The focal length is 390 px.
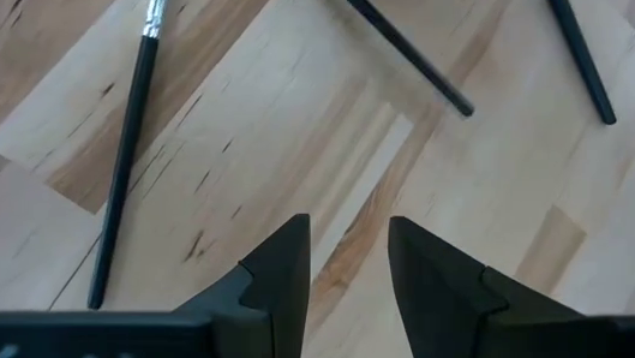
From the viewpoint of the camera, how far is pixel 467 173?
196mm

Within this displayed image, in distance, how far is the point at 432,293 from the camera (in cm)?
7.7

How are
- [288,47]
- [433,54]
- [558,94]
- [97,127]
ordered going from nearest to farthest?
[97,127], [288,47], [433,54], [558,94]

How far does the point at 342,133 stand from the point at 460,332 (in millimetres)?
119

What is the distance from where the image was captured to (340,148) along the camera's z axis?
0.575ft

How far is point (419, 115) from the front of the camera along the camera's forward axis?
18.7 centimetres

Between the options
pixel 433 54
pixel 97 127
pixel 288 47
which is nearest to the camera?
pixel 97 127

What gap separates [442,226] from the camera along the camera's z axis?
19.1 cm

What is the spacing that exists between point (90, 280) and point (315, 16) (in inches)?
5.54

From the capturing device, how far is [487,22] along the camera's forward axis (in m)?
0.200

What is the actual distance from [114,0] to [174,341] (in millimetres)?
154

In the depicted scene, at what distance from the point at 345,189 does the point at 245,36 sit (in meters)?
0.079

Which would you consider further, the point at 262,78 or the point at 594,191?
the point at 594,191

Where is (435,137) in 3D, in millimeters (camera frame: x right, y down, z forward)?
(58, -20, 190)

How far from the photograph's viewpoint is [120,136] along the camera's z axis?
5.83 inches

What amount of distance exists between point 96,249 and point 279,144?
0.081 m

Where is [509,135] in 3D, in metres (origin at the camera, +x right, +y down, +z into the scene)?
(0.102, -0.023, 0.204)

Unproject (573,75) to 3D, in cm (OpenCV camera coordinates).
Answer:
(14.6, -5.9, 21.7)

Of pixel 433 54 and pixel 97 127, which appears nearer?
pixel 97 127

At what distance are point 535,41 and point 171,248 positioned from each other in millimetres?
213

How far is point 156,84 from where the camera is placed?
0.152 m

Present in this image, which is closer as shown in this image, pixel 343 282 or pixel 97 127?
pixel 97 127

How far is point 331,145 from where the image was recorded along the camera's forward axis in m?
0.174
